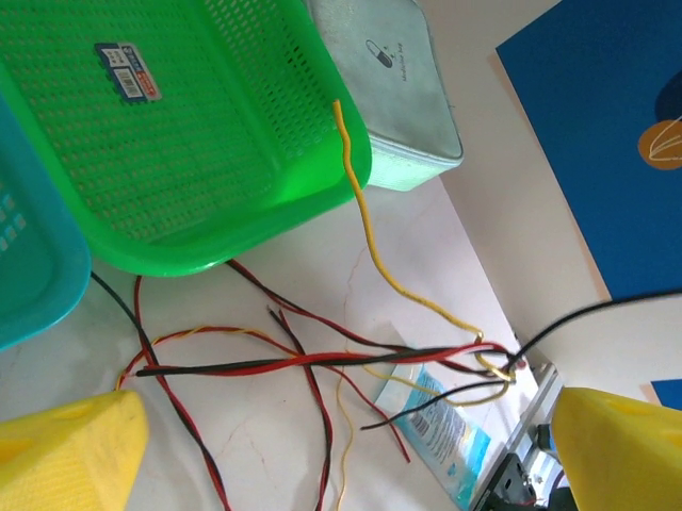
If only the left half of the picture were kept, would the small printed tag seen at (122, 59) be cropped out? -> no
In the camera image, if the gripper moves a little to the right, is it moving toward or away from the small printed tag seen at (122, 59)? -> away from
